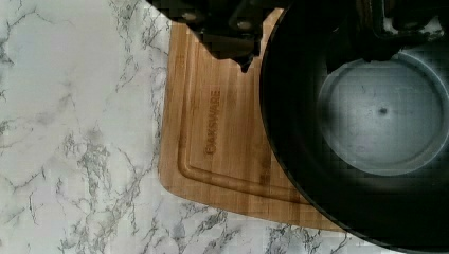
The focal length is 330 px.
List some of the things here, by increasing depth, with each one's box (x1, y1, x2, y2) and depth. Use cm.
- black pan: [261, 1, 449, 253], 23.5 cm
- wooden cutting board: [159, 23, 341, 231], 24.6 cm

